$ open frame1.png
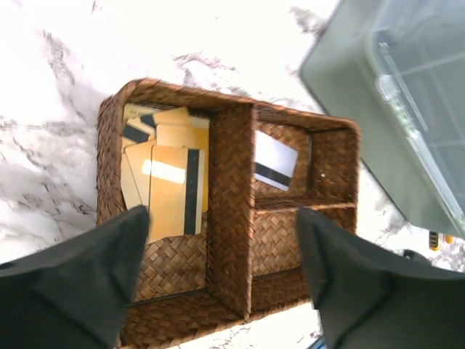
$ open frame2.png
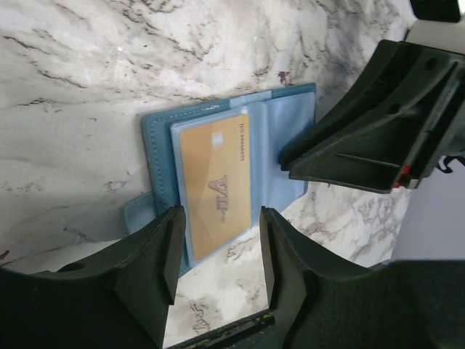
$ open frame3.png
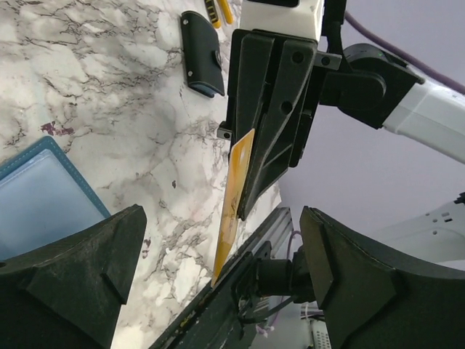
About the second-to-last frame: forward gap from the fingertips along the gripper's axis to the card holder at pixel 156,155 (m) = 0.021
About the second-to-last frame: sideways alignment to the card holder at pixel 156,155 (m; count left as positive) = 0.033
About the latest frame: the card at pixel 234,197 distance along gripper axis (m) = 0.025
